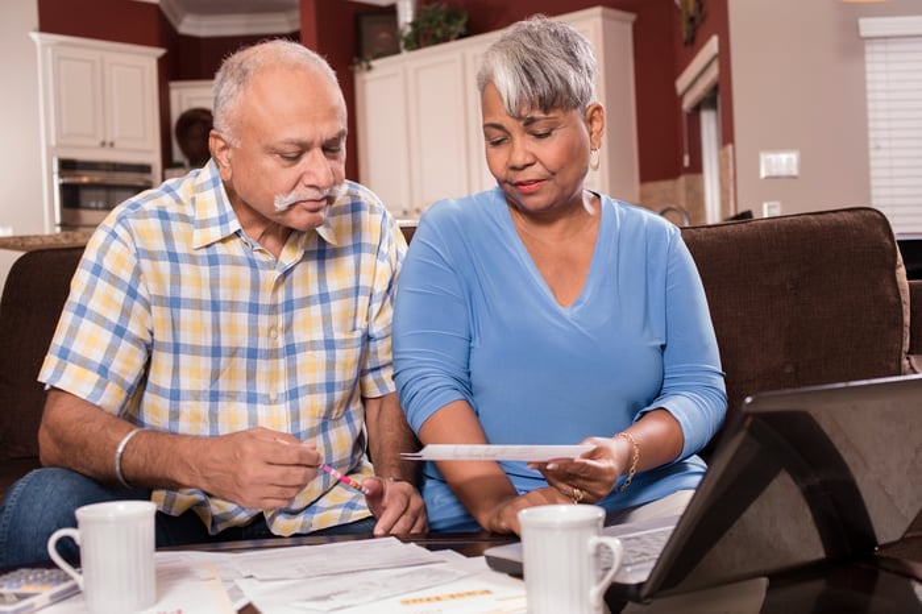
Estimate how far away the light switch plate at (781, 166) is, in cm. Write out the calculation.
Endpoints: (758, 164), (800, 164)
True size ≈ 19.4 cm
Apparent size = 800 − 758 = 42 px
Focal length ≈ 1070 px
Distance = focal length × true size ÷ apparent size = 1070 × 19.4 ÷ 42 = 494.2 cm
